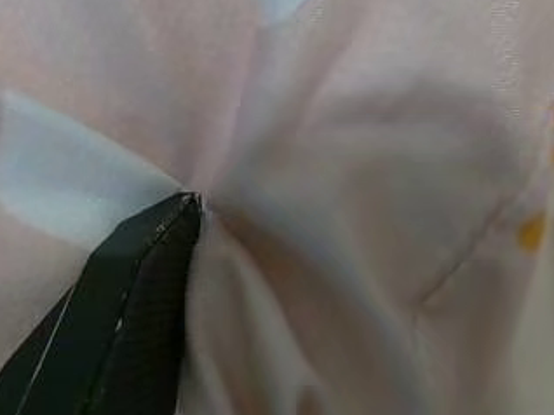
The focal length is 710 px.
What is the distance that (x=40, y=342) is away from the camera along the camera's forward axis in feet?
0.26

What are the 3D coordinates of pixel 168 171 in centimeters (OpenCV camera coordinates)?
(-1.5, -0.5, 10.3)

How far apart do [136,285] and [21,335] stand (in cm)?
2.2

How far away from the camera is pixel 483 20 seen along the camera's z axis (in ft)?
0.31

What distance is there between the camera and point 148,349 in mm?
87

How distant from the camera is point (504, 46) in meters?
0.10

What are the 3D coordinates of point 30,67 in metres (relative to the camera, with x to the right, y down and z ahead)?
(-0.033, -0.019, 0.098)

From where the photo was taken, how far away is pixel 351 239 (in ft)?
0.31

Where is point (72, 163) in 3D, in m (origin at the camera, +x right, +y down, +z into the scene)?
(-0.028, -0.006, 0.100)

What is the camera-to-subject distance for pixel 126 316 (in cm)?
8.2

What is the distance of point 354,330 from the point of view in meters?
0.10

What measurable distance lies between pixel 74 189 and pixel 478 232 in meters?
0.06

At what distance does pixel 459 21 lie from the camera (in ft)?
0.31

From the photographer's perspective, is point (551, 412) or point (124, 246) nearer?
point (124, 246)

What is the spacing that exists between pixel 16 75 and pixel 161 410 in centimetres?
4.7

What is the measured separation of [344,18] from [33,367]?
56 mm

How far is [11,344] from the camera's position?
0.318ft
